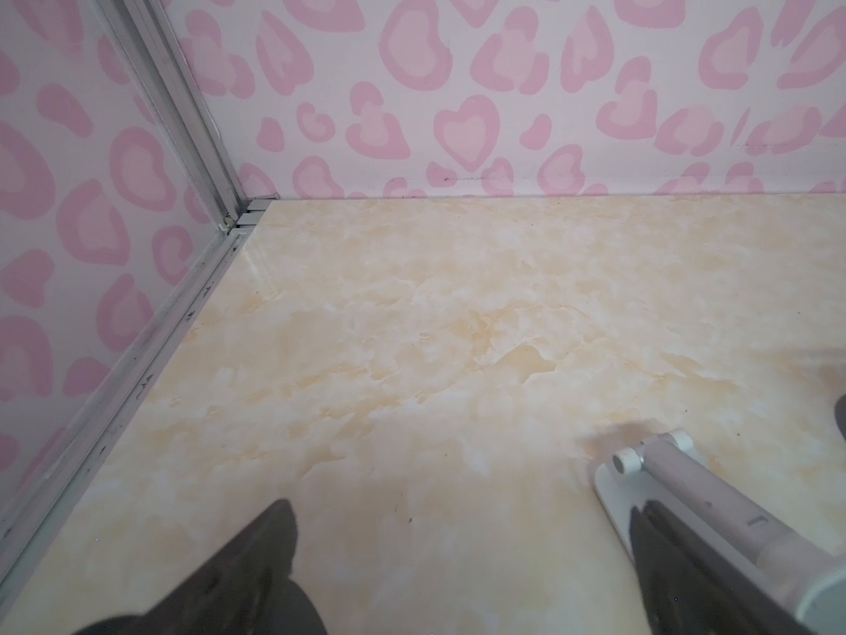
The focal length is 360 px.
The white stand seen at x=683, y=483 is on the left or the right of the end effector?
Pretty sure it's right.

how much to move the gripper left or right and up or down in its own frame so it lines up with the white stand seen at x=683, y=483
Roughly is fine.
Move 10 centimeters to the right and 5 centimeters down.

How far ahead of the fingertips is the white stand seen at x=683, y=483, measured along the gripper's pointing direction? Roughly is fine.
5 centimeters more.

